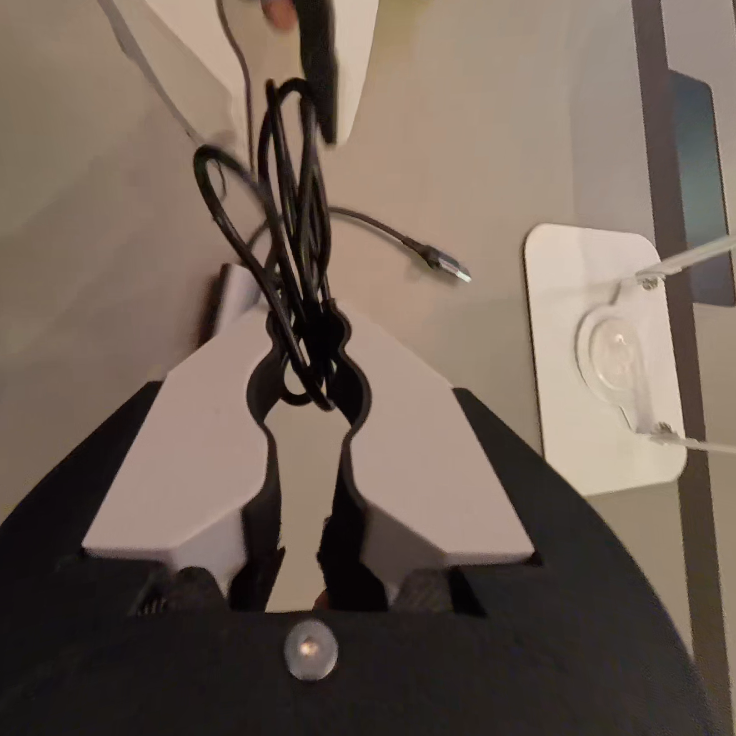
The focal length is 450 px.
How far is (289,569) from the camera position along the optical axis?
280 millimetres

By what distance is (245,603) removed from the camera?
264 millimetres

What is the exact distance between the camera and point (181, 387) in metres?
0.089

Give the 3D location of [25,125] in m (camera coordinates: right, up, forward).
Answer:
(-0.196, 0.138, 0.221)

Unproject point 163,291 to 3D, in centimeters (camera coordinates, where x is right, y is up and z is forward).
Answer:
(-12.6, 4.7, 25.3)

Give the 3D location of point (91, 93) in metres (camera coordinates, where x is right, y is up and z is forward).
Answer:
(-0.168, 0.166, 0.239)

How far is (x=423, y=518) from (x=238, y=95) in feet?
0.313

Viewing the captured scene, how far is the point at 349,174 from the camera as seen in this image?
1.047 ft

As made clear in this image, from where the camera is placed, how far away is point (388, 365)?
0.335 ft

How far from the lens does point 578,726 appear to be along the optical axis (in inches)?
1.96

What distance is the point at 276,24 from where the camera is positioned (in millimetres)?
133

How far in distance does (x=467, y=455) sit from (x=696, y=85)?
0.649m

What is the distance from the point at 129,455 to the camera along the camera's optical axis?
0.073m

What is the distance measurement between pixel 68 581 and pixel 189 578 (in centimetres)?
1.6

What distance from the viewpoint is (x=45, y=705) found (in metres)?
0.043
